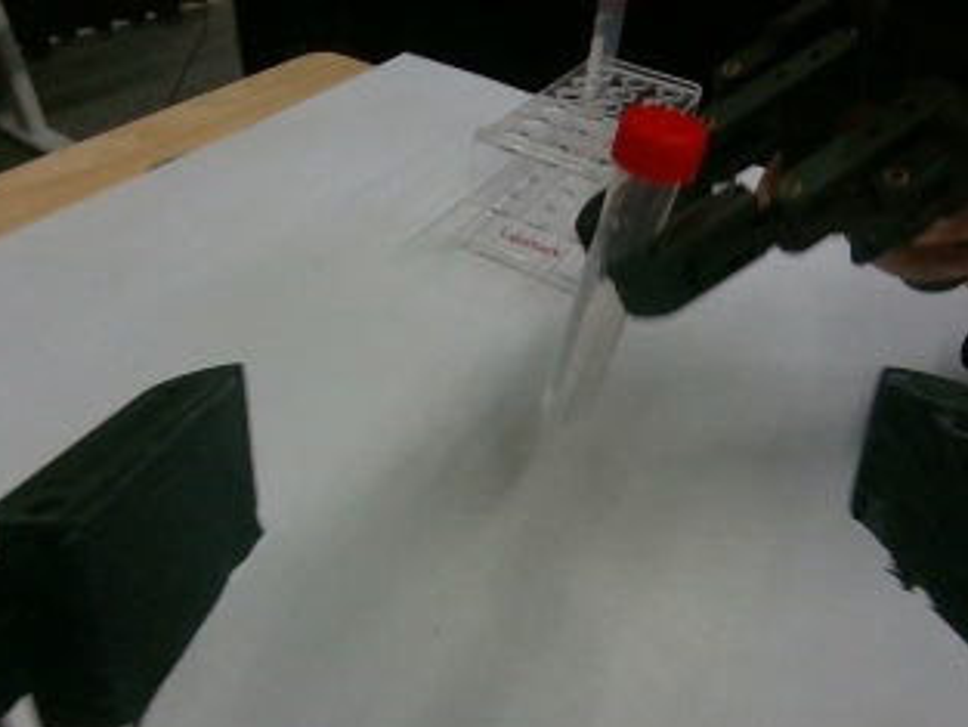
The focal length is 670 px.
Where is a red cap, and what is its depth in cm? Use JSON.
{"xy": [663, 134], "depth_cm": 15.2}
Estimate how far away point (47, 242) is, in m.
0.36
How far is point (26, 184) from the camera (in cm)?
43.0
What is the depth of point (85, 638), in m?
0.06
